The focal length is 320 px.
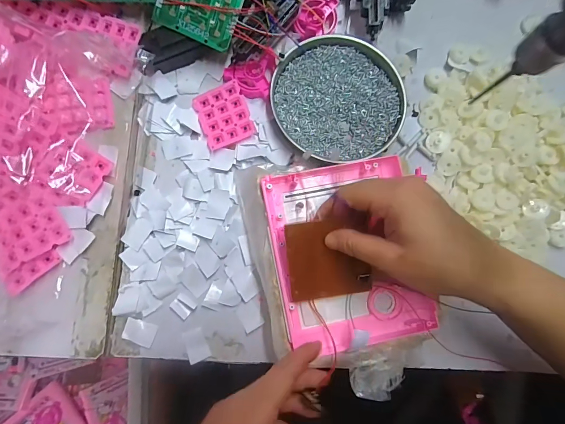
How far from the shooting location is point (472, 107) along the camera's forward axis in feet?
1.112

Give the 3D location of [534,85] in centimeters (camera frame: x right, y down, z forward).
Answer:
(28.1, -14.1, 35.5)

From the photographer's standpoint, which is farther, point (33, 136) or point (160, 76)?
point (160, 76)

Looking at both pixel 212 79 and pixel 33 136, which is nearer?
pixel 33 136

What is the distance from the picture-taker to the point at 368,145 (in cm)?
32.7

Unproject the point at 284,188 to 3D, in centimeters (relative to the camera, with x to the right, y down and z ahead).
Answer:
(0.2, -2.2, 29.9)

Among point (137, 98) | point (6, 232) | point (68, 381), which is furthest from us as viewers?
point (68, 381)

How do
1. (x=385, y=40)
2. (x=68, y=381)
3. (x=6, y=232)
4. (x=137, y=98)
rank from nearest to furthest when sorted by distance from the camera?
(x=6, y=232) < (x=137, y=98) < (x=385, y=40) < (x=68, y=381)

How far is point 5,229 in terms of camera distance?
0.911 ft

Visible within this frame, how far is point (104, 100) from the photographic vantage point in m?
0.310

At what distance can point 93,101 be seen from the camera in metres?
0.306

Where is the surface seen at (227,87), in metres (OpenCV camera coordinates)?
(-0.057, -0.128, 0.325)

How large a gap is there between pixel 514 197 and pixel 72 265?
17.33 inches

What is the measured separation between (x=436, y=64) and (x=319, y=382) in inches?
13.94

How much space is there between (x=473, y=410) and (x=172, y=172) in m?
0.994

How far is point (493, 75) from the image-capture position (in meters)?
0.348

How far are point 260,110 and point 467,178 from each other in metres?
0.232

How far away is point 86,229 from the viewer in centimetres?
29.2

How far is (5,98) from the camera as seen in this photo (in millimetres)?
279

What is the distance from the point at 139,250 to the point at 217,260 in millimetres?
75

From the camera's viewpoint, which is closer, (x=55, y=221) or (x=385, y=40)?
(x=55, y=221)

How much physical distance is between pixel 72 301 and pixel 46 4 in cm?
28.5

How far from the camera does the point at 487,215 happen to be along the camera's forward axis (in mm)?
334
